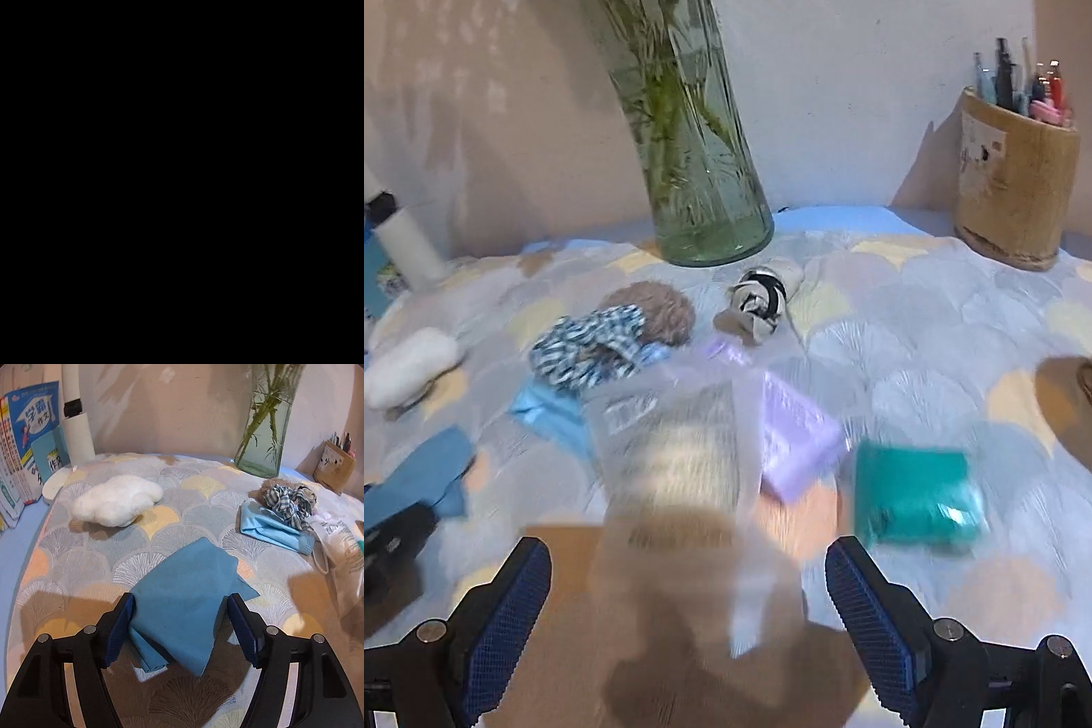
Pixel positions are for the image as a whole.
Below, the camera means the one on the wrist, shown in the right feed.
Operator: Compute the norm of the vector from the striped scrunchie at (x=760, y=304) to the purple pack at (x=794, y=435). Give it in inches.
Robot: 3.2 in
Operator: Estimate the camera's range to the teal pack at (x=915, y=494). Give it in inches.
Robot: 5.6 in
Operator: Is the striped scrunchie at (x=760, y=304) at less than 20 in from the camera?
Robot: Yes
